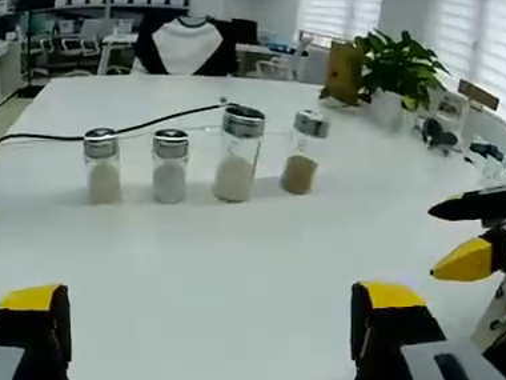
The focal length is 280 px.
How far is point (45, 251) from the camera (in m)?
0.259
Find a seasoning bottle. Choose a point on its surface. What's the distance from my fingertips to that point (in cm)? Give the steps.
Where the fingertips would meet: at (207, 273), depth: about 12.4 cm
Seasoning bottle: at (244, 124), depth: about 33.7 cm
Forward = object depth - fingertip depth = 33.7 - 12.4 = 21.3 cm
Right of the fingertips: about 4.1 cm
Down from the fingertips: about -10.0 cm
Total distance = sqrt(forward^2 + right^2 + down^2) = sqrt(21.3^2 + 4.1^2 + (-10.0)^2) = 23.9 cm
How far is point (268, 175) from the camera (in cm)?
46.7
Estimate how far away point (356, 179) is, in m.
0.494
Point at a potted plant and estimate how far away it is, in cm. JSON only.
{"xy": [400, 80], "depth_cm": 79.9}
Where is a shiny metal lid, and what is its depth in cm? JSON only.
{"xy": [101, 140], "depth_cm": 31.6}
